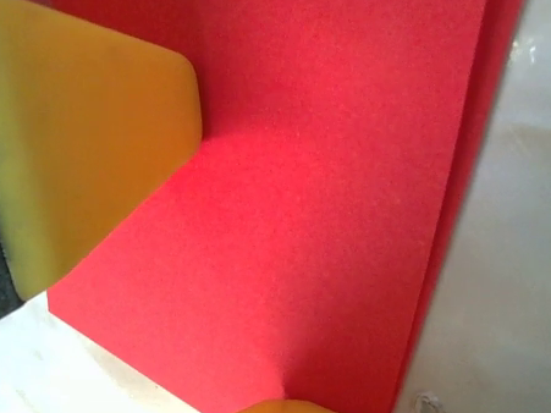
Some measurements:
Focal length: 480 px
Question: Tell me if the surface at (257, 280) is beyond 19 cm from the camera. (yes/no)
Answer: no

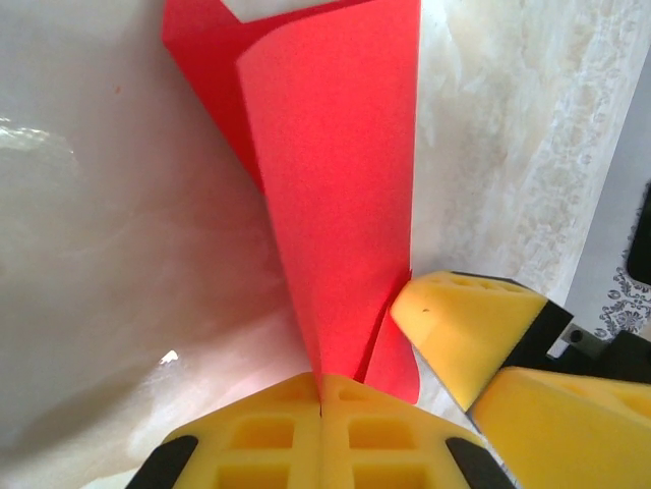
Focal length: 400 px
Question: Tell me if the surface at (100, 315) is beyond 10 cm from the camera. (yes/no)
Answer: no

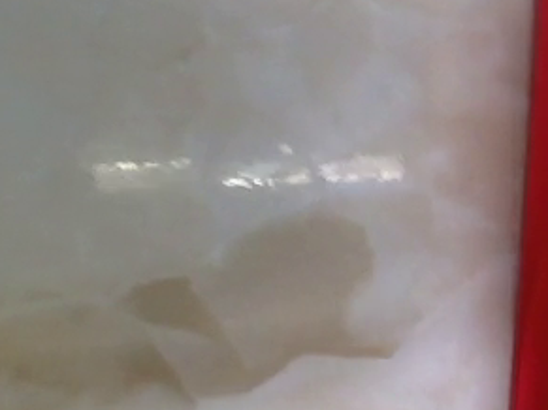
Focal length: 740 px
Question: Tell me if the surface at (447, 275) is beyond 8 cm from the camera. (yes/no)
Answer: yes

